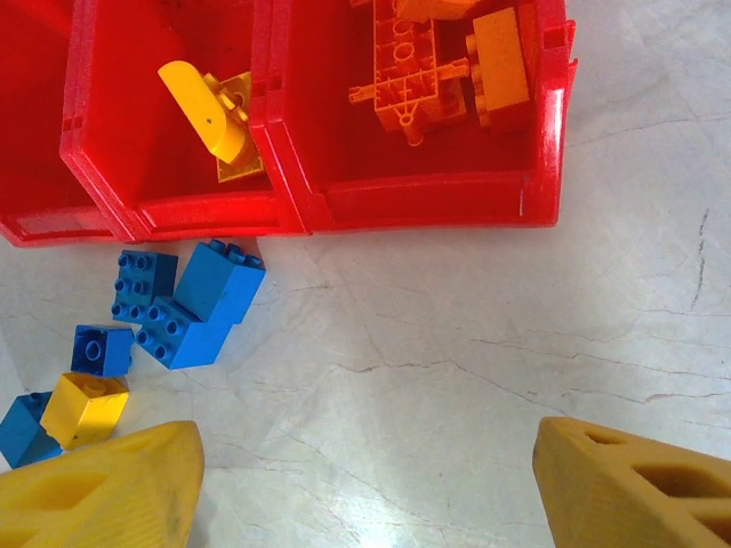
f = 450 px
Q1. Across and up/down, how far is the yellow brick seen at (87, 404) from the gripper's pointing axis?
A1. 17.6 centimeters left; 12.7 centimeters down

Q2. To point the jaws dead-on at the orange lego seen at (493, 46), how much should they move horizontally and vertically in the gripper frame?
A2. 6.1 centimeters right; 7.7 centimeters up

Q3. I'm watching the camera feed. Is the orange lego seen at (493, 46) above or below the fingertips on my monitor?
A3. Above

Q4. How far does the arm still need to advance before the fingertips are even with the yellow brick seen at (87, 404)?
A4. 14.9 centimeters

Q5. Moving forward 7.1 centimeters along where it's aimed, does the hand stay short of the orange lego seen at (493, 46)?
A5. Yes

